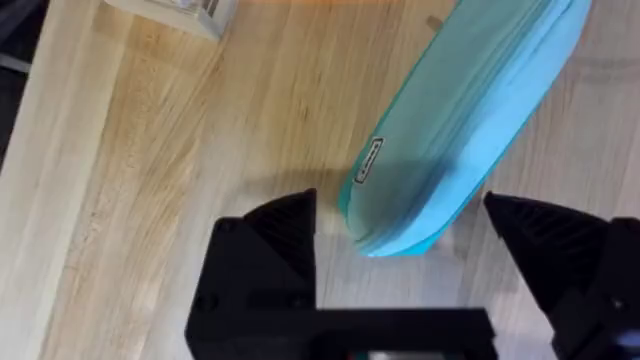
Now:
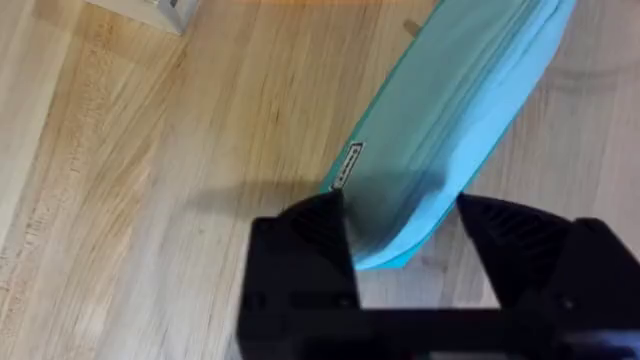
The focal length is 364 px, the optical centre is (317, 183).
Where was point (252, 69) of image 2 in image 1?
[283, 70]
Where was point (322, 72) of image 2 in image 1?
[347, 70]
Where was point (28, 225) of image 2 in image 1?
[92, 214]
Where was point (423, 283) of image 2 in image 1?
[445, 269]
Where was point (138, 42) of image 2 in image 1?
[181, 50]
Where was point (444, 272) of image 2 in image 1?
[464, 259]
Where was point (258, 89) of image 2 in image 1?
[288, 89]
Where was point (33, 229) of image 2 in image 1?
[96, 217]
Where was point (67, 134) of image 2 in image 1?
[123, 134]
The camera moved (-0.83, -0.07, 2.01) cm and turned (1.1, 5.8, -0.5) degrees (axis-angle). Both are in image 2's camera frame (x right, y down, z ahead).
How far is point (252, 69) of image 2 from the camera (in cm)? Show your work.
In image 1: (283, 70)
Lens distortion: small
Without the rotation = (283, 70) rotated by (-1.1, -5.8, 0.5) degrees = (247, 76)
Shift in y = 76 − 69 = 7 px, too small to triangulate
Depth ≈ 28.1 cm
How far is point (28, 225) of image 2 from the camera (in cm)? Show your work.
In image 1: (92, 214)
Lens distortion: small
Without the rotation = (92, 214) rotated by (-1.1, -5.8, 0.5) degrees = (37, 221)
Shift in x = 37 − 28 = 9 px, too small to triangulate
Depth ≈ 27.5 cm
